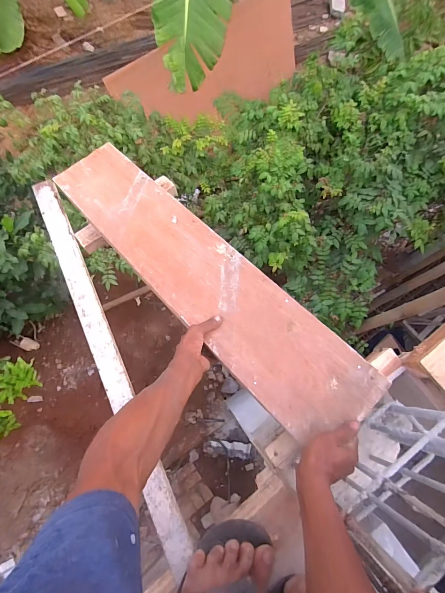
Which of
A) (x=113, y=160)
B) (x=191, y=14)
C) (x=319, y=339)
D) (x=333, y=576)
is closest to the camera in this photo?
(x=333, y=576)

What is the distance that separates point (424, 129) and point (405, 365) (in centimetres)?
155.4

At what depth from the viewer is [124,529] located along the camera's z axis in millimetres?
233

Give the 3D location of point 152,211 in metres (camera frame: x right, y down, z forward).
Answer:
(-0.158, -0.191, 0.711)

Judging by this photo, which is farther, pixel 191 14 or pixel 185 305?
pixel 191 14

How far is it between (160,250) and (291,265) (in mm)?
1197

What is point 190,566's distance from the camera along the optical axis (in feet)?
1.38

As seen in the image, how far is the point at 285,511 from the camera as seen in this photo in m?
0.47

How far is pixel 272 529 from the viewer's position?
46.3 cm

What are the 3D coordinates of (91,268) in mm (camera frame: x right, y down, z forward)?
(-697, -148, 1667)

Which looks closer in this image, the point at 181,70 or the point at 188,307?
the point at 188,307

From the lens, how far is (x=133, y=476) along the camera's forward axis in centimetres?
31.2

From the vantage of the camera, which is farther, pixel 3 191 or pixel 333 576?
pixel 3 191

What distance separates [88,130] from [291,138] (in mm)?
1048

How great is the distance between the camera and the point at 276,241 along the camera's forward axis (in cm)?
157.8

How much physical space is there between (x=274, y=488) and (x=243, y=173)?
1.60m

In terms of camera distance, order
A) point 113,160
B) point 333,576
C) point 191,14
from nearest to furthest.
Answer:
point 333,576 < point 113,160 < point 191,14

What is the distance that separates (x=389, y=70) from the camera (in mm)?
1632

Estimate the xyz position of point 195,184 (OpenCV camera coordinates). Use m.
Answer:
(-0.176, -0.731, 2.056)

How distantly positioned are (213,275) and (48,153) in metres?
1.70

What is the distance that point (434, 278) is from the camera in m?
2.14

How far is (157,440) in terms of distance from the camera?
1.215ft

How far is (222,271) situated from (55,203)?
32.4cm
